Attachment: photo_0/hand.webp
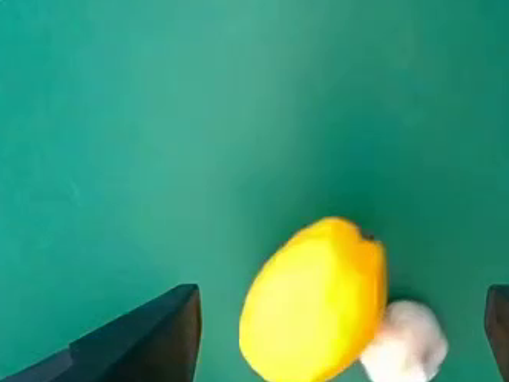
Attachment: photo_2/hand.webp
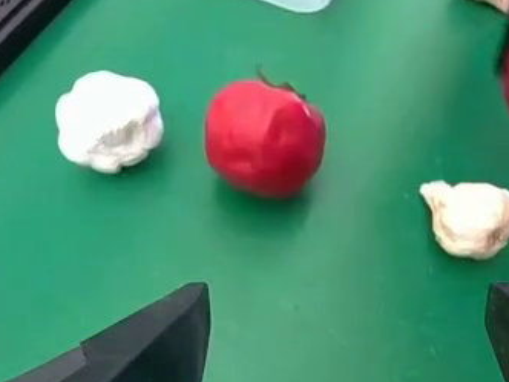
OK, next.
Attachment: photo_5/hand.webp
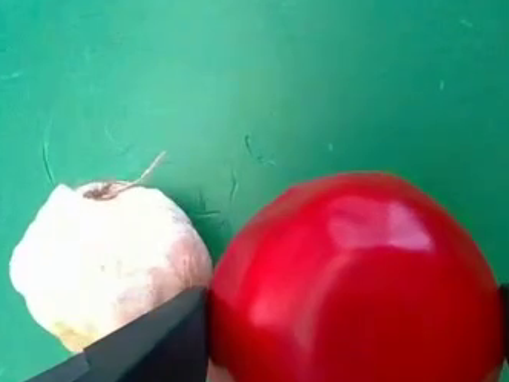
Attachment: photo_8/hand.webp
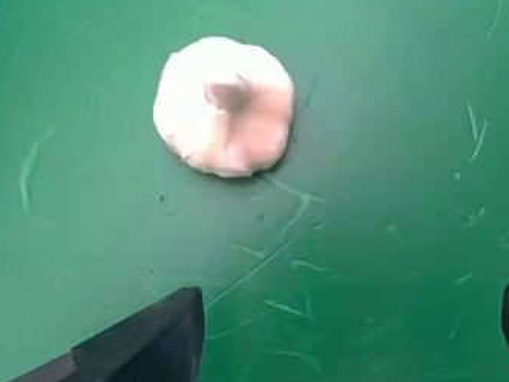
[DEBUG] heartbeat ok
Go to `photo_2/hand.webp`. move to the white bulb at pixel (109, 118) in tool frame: left 12cm, up 2cm, forward 18cm
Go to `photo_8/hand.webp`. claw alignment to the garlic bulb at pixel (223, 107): left 3cm, up 4cm
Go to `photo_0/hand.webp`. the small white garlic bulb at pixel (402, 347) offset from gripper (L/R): right 3cm
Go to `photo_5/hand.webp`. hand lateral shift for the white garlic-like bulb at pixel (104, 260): left 5cm
